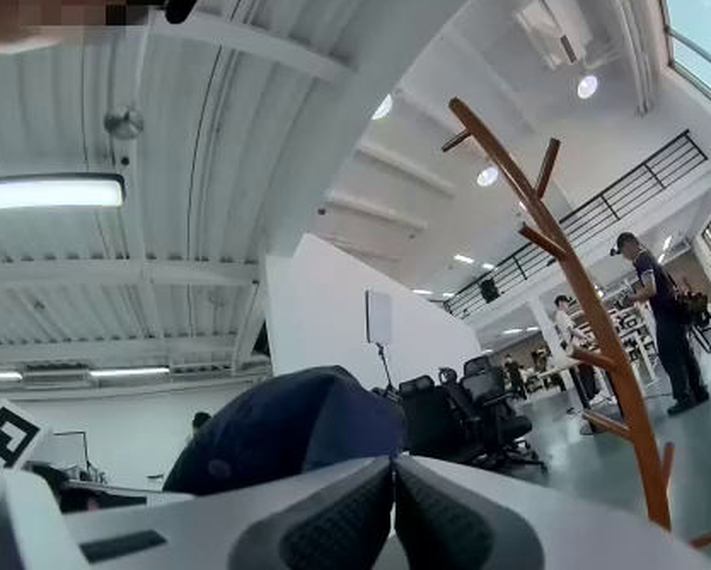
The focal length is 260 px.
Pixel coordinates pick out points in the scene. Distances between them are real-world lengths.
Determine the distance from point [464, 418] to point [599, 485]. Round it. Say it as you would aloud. Four feet
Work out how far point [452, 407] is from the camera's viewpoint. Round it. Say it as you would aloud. Seven feet
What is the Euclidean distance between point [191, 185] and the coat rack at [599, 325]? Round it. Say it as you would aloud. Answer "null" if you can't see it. Eight feet
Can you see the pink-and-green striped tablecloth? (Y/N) N
